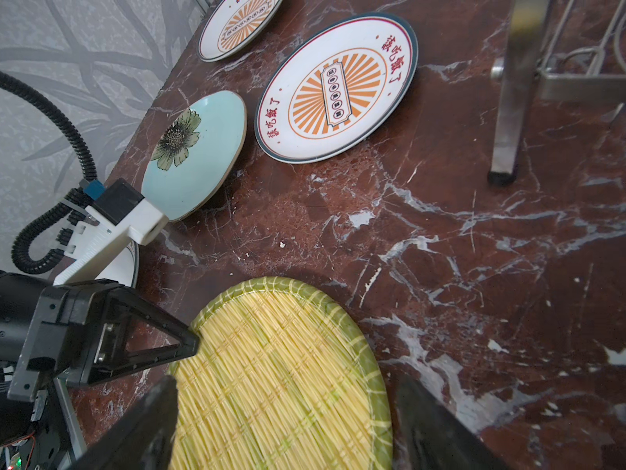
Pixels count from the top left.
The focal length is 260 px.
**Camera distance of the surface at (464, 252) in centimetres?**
19.3 cm

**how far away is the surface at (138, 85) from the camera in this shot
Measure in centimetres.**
57.2 cm

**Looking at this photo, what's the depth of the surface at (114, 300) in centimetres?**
18.3 cm

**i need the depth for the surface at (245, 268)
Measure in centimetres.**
26.6 cm

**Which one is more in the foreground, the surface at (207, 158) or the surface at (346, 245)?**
the surface at (346, 245)

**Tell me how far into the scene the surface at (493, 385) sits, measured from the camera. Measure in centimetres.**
16.2 cm

